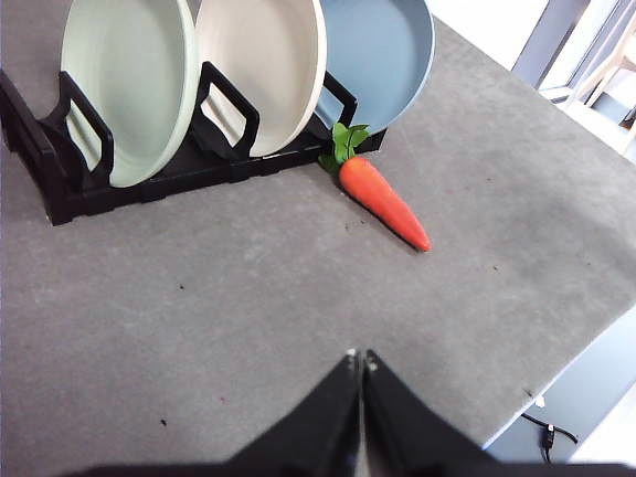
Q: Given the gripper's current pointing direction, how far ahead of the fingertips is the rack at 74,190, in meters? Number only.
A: 0.31
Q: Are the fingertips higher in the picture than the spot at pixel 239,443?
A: yes
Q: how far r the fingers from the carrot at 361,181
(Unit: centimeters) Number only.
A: 45
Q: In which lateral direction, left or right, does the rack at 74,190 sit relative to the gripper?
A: left
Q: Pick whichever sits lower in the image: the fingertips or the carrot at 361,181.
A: the fingertips
